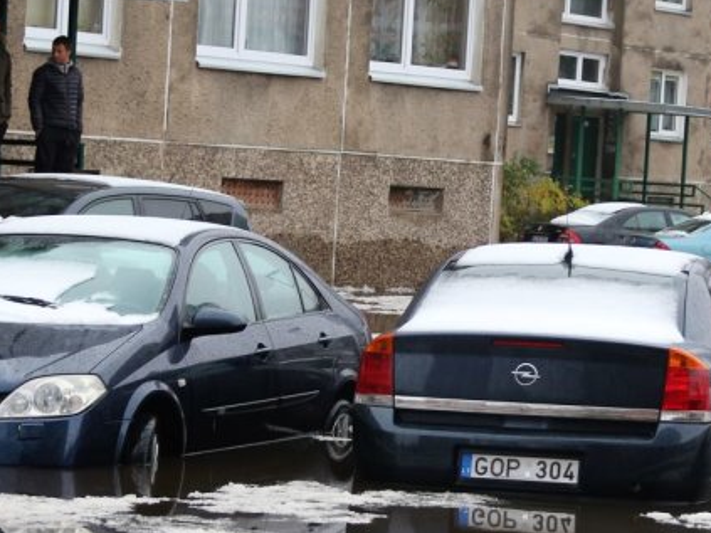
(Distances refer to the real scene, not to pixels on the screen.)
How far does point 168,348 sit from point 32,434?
115 centimetres

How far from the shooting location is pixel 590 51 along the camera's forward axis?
55.5m

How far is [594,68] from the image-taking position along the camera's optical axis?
5596cm

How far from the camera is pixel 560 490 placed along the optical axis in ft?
39.4

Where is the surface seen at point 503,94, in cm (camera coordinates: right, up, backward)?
(197, 228, -3380)

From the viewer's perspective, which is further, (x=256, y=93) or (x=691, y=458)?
(x=256, y=93)

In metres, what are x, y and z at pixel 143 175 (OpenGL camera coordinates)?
(-2.41, 1.03, -29.21)

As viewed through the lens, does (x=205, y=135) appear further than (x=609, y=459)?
Yes

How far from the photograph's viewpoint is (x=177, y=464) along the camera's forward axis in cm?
1326

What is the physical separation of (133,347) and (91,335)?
22 centimetres

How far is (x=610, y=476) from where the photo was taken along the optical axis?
39.3ft

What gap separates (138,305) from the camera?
43.7 feet

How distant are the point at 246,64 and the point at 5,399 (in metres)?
18.7

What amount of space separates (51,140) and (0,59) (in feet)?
3.04

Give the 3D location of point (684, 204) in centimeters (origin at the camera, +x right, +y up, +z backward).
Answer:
(726, 137, -5580)

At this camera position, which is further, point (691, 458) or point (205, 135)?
point (205, 135)

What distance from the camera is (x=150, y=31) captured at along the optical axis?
2940cm

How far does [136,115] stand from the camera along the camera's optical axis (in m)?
29.2

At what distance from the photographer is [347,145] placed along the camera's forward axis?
3170 centimetres

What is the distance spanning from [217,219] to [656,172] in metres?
37.5

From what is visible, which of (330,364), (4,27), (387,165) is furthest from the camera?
(387,165)

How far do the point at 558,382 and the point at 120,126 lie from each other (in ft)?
57.5

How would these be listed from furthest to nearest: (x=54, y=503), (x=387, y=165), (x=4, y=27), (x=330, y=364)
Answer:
1. (x=387, y=165)
2. (x=4, y=27)
3. (x=330, y=364)
4. (x=54, y=503)
